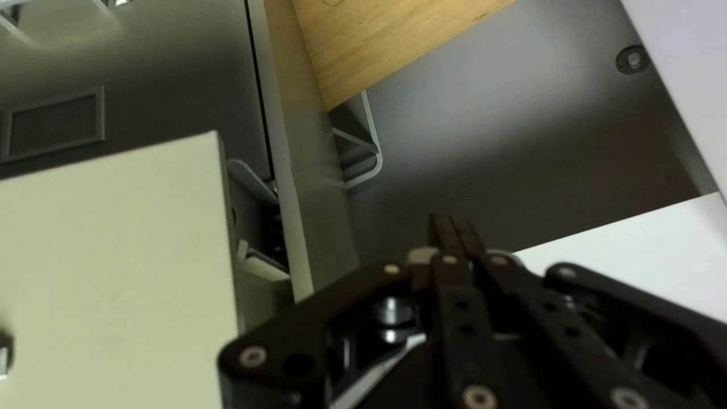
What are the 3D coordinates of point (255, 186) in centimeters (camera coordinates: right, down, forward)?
(-7.7, -1.4, 29.0)

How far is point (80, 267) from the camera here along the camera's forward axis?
0.653 feet

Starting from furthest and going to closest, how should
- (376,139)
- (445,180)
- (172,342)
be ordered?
(376,139), (445,180), (172,342)

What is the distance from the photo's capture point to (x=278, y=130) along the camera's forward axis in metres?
0.334

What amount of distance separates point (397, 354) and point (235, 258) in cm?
10.6

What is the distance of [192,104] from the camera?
0.348 m

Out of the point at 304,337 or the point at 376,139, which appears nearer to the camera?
the point at 304,337

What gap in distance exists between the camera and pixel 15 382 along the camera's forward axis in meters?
0.184

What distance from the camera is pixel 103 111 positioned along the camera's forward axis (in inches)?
13.88

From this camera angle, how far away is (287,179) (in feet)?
1.048

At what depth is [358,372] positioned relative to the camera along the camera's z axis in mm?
111

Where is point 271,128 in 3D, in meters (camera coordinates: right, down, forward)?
(-0.076, -0.062, 0.336)

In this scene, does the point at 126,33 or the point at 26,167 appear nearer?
the point at 26,167

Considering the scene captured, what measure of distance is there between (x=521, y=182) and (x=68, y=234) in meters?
1.010

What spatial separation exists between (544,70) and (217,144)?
1.082 m

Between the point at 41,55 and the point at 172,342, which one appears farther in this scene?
the point at 41,55

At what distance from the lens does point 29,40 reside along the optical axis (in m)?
0.387

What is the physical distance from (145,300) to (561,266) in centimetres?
17.5

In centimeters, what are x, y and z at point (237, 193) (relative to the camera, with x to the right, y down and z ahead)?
(-8.6, -0.8, 27.8)

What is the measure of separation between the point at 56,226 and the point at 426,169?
1.087m

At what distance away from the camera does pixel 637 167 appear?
0.968 m

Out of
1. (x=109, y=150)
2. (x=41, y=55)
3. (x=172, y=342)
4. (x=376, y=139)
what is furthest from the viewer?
(x=376, y=139)

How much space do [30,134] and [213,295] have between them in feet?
0.931
